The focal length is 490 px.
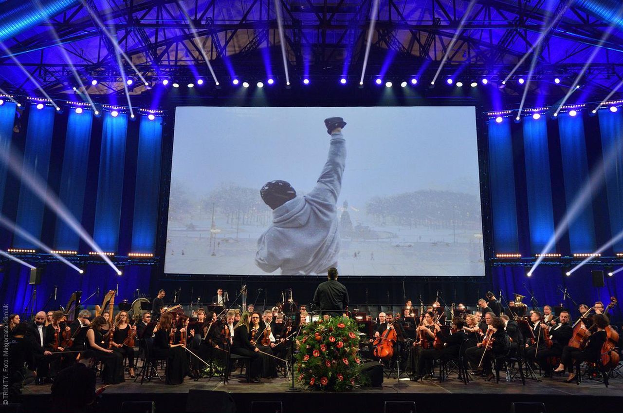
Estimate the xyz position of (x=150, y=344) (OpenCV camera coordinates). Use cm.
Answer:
(-264, 225, 800)

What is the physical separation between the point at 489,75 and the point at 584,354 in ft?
27.5

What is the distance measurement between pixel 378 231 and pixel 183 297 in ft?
19.3

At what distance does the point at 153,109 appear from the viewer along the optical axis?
1538cm

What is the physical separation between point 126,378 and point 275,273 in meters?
5.51

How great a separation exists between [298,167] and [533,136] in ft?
24.5

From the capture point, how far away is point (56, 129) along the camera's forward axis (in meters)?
15.5

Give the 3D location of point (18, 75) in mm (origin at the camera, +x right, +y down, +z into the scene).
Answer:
(-8409, -3747, 14031)

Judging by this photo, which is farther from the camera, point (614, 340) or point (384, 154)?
point (384, 154)

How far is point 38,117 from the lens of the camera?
49.4 feet

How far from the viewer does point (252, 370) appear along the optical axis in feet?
26.2

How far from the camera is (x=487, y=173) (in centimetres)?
1436

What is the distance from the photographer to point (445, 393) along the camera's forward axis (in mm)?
6195

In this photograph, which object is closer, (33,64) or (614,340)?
(614,340)

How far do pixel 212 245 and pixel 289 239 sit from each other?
7.14 feet

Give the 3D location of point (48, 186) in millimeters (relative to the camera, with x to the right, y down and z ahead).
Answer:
(-8120, -631, 15078)

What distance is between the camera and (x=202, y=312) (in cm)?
985

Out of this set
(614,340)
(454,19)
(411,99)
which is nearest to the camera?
(614,340)

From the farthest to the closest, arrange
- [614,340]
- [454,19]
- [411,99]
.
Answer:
[411,99]
[454,19]
[614,340]

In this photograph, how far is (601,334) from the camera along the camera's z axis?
7.52 m

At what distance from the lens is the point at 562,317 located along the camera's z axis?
8.35 meters

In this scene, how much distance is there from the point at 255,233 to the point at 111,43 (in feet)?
20.2
